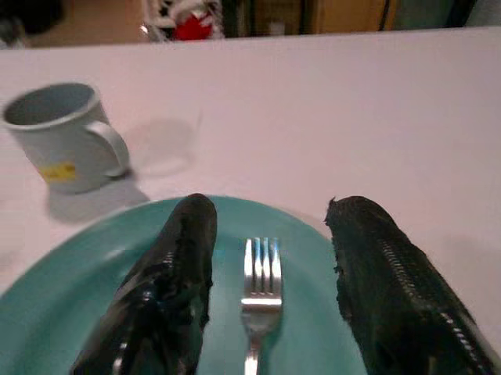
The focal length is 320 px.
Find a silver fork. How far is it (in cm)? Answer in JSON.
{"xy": [261, 301], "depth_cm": 19.7}
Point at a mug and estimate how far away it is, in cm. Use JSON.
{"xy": [58, 121], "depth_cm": 24.7}
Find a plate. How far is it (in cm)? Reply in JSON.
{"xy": [51, 308], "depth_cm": 20.2}
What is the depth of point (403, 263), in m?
0.064
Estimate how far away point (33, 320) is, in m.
0.196
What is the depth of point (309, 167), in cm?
31.5
